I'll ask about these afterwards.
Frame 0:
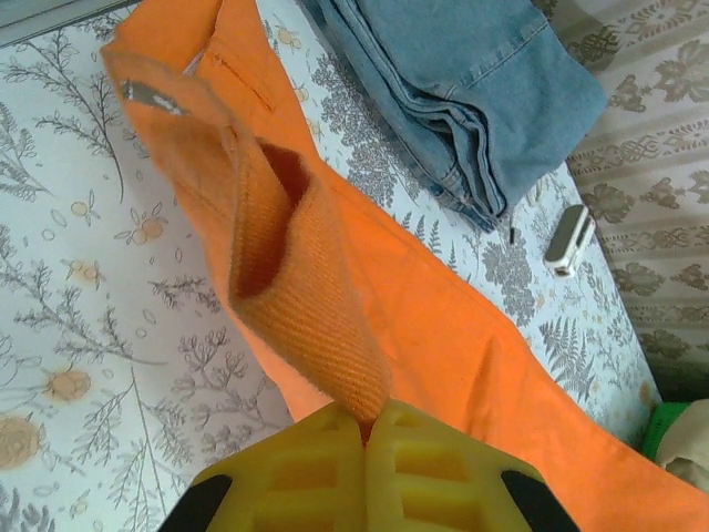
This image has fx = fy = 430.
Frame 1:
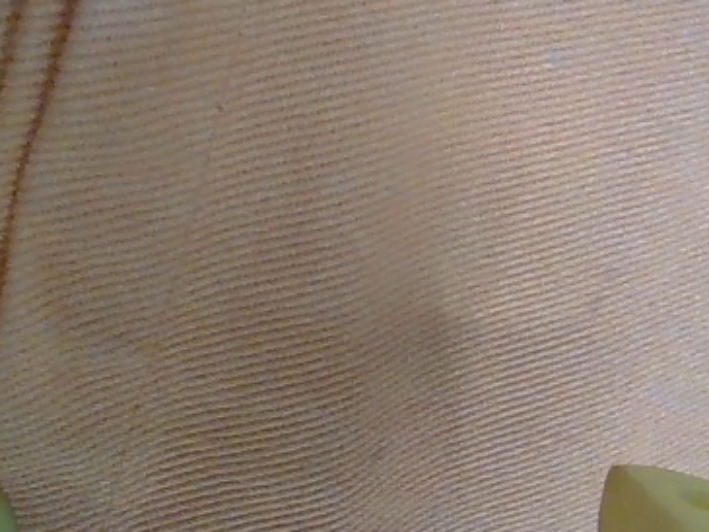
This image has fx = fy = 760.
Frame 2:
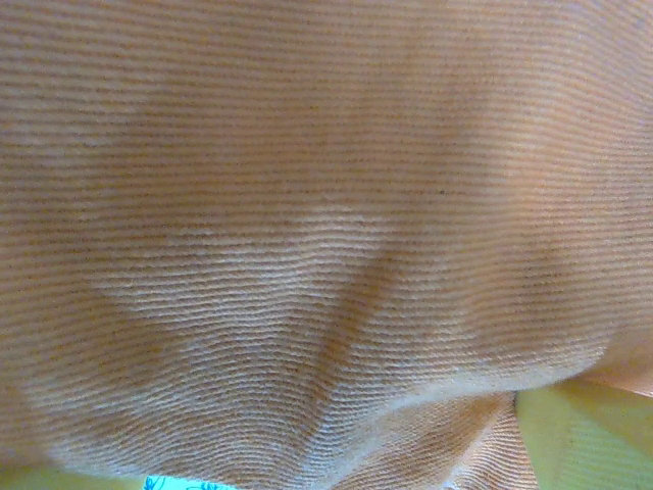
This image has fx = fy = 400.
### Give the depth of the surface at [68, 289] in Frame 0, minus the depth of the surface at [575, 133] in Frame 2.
18.7 cm.

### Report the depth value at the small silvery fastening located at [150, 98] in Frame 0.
24.5 cm.

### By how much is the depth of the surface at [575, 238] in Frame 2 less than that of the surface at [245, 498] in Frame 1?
3.6 cm.

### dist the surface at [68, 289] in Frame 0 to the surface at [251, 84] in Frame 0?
18.3 cm.

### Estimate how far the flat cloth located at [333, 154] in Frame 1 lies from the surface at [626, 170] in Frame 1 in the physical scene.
5.3 cm.

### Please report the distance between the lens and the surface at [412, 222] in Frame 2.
6.4 cm.

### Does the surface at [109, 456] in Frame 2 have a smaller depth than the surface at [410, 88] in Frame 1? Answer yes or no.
Yes.

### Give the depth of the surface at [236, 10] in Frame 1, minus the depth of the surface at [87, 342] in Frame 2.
3.7 cm.

